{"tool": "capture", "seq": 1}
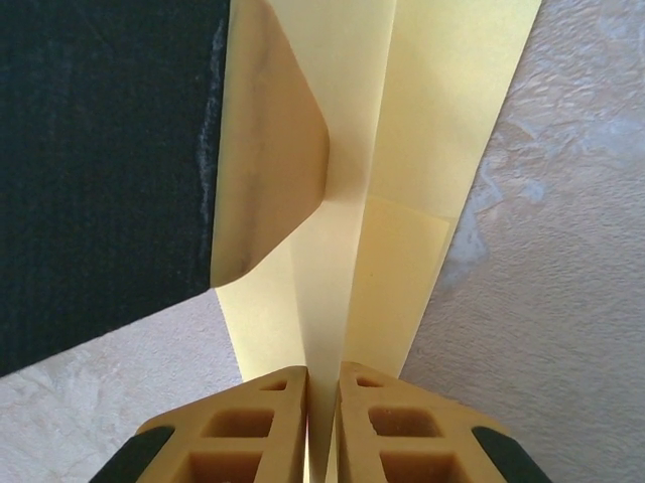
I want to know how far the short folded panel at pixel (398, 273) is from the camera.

93 millimetres.

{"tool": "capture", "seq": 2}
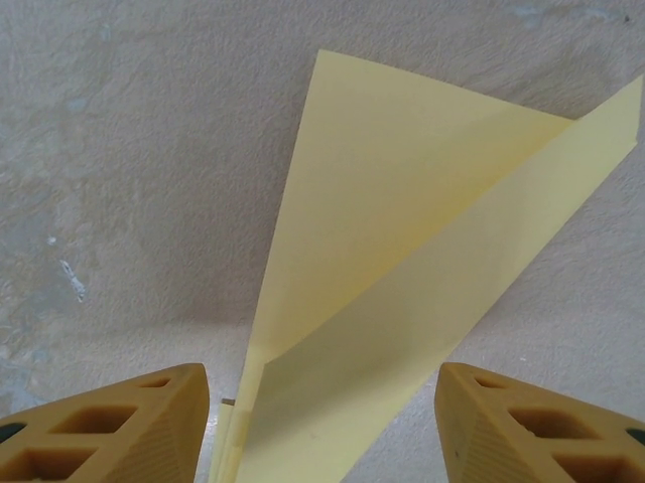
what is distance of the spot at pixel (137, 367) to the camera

114 millimetres.

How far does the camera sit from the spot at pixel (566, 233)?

107 millimetres.

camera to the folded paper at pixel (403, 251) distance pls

105 millimetres.

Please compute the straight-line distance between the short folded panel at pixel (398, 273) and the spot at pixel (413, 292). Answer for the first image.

6 millimetres.

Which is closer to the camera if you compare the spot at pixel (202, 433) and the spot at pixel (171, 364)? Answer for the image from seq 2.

The spot at pixel (202, 433).

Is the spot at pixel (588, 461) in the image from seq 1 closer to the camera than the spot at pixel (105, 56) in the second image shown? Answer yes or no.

Yes.

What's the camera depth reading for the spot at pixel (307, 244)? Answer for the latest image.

107 millimetres.

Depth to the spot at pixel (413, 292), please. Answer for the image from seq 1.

92 millimetres.

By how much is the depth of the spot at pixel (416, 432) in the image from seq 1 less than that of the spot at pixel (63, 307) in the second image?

37 millimetres.

